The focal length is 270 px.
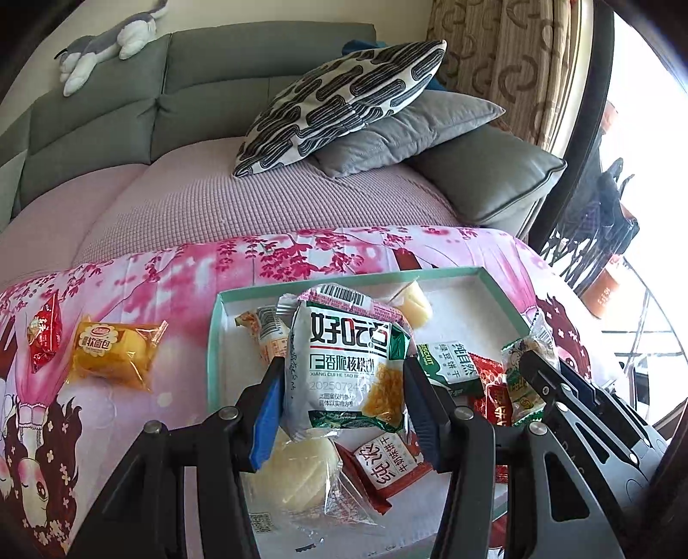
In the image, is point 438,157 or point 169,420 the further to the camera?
point 438,157

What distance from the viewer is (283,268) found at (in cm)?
27.6

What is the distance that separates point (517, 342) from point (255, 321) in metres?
0.200

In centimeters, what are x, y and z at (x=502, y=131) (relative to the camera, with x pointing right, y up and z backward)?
(36.6, 37.8, -43.5)

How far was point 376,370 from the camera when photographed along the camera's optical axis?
108 mm

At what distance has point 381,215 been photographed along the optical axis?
38.9 cm

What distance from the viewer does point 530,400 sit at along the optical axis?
139 mm

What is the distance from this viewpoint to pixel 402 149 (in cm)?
43.2

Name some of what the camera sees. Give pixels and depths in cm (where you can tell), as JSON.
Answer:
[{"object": "small red pack", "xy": [42, 338]}, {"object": "pink cloth", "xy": [181, 274], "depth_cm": 25.1}, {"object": "bread", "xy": [114, 355]}, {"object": "walnut pack", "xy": [348, 365], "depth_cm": 10.5}]

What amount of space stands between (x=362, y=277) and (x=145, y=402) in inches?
8.83

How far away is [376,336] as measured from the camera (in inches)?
4.62

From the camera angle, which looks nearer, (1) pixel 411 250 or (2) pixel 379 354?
(2) pixel 379 354

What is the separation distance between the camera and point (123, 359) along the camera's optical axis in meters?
0.144

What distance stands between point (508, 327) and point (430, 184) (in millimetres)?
351

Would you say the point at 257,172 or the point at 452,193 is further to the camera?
the point at 452,193

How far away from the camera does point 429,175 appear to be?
0.495 metres

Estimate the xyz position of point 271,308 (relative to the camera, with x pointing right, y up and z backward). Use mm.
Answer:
(-54, -9, -194)

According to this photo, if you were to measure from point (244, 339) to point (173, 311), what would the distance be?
0.280 ft
